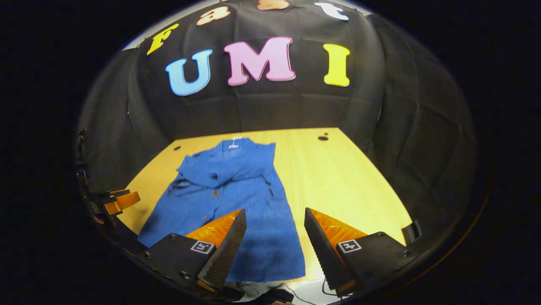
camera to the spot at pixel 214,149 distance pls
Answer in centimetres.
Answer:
About 61.7 centimetres
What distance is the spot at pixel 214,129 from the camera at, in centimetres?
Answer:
About 80.3 centimetres
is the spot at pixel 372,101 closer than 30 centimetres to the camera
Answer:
Nope
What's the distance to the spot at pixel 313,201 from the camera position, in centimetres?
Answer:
About 32.4 centimetres
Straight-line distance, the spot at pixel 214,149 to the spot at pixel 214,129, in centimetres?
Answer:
About 26.2 centimetres
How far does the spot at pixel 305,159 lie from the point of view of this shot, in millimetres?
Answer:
About 513 millimetres
